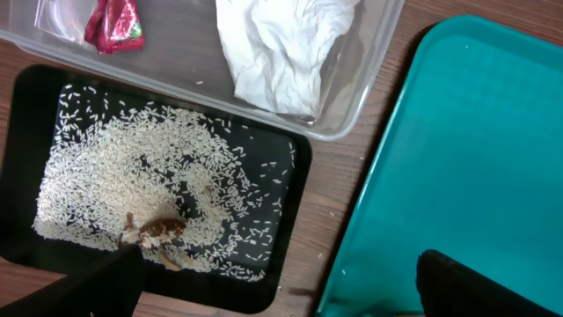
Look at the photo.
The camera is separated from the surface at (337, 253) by 32 centimeters.
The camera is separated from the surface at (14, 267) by 31 centimeters.
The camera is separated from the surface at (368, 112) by 30 centimeters.
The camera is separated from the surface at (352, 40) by 29 centimeters.
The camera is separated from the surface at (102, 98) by 29 centimeters.
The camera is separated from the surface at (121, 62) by 28 centimeters.
